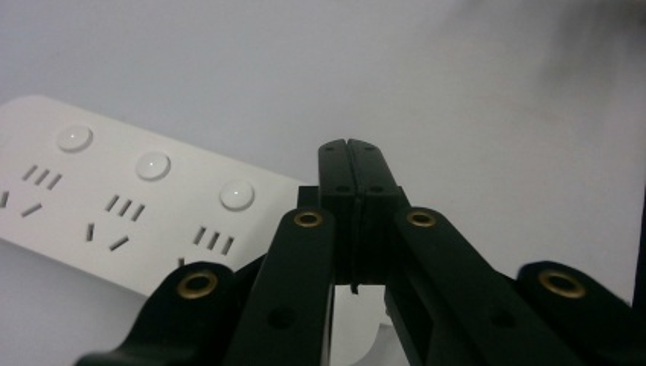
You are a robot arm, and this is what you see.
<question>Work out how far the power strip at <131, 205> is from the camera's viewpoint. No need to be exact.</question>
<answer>Approximately 14 centimeters.</answer>
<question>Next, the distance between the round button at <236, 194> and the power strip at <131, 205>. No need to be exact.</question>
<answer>That's roughly 5 centimeters.</answer>
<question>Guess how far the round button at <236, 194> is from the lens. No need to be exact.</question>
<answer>It's 15 centimeters away.</answer>
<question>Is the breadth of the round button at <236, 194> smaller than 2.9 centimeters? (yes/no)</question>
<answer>yes</answer>
